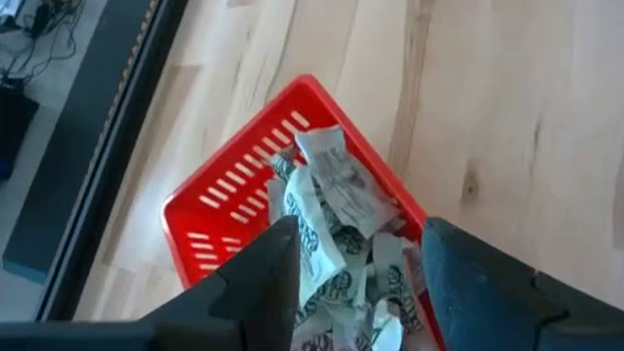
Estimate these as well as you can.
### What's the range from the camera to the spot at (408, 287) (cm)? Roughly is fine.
~18 centimeters

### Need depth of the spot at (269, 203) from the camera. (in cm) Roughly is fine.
~24 centimeters

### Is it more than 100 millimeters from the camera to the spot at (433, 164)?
yes

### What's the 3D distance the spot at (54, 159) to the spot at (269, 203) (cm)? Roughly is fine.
~218 centimeters

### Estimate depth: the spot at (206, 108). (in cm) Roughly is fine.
~33 centimeters

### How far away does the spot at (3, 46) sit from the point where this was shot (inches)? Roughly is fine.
~107 inches

